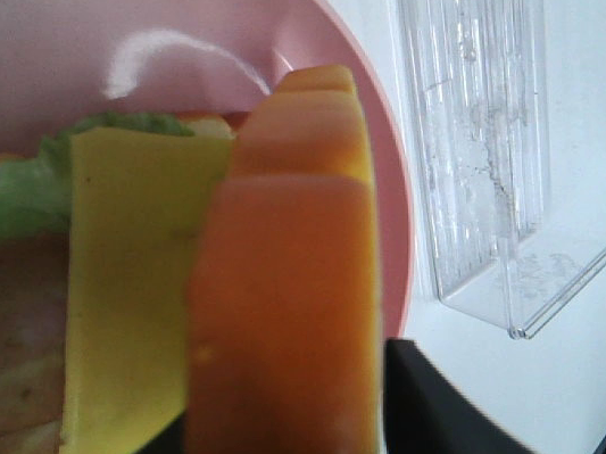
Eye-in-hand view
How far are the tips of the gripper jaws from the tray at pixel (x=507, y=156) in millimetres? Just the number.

254

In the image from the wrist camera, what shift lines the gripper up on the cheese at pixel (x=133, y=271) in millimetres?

47 to the left; 13 up

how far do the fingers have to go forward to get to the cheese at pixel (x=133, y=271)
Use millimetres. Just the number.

29

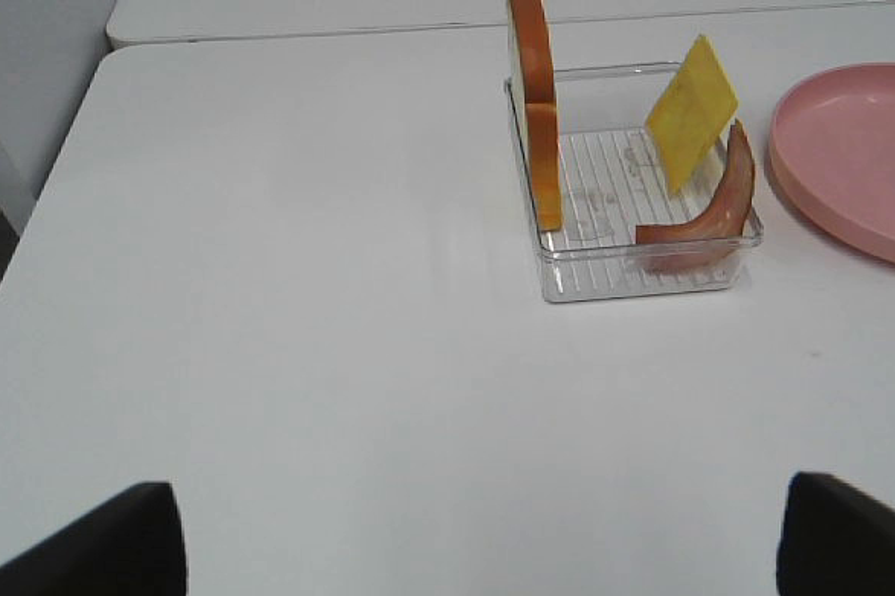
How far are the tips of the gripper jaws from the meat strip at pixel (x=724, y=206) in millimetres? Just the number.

395

